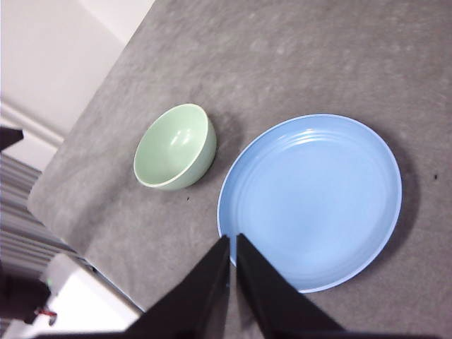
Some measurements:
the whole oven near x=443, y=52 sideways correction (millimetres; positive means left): No whole oven visible.
